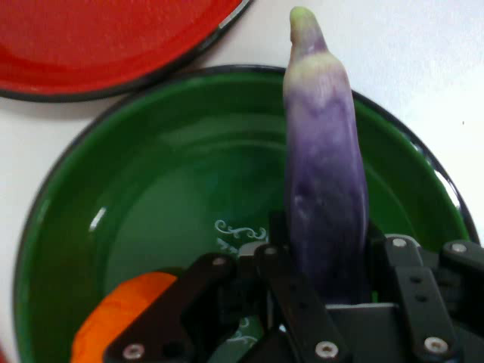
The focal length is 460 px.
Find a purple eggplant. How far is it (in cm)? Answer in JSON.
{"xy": [326, 189], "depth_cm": 15.7}
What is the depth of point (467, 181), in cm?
23.1
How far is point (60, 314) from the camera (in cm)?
23.5
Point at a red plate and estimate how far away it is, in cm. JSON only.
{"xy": [98, 44], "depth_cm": 24.1}
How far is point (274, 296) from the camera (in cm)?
11.7
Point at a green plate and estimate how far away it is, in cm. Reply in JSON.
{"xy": [189, 165], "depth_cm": 24.2}
